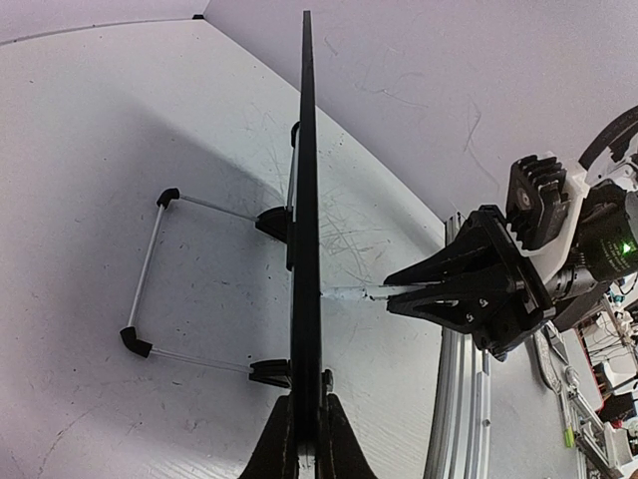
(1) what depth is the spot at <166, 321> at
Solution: 23.8 centimeters
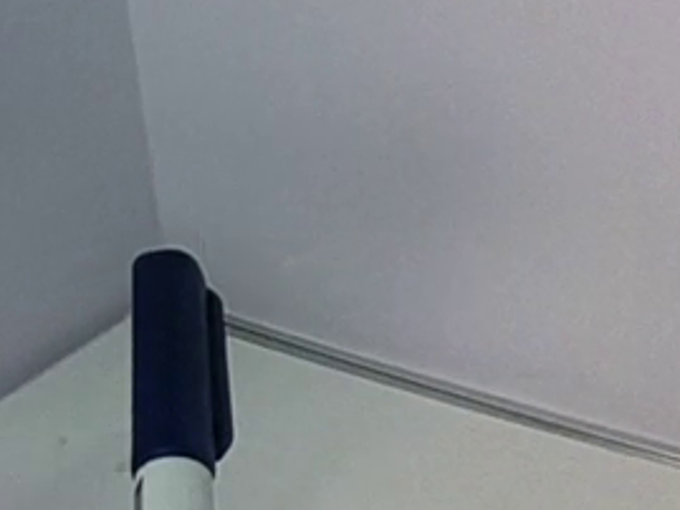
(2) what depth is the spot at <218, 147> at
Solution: 80.8 centimeters
